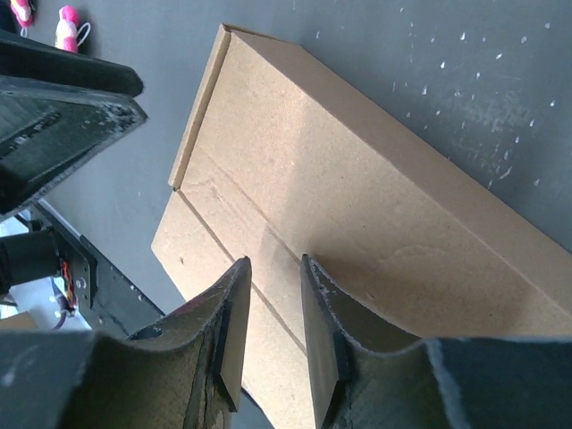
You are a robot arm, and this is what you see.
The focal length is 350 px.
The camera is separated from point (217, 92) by 15.9 centimeters.
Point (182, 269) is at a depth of 20.3 centimeters.
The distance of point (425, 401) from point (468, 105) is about 13.7 centimeters.
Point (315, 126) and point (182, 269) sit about 12.0 centimeters from each other.
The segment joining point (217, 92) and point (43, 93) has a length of 7.2 centimeters.
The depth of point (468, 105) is 14.0 centimeters.
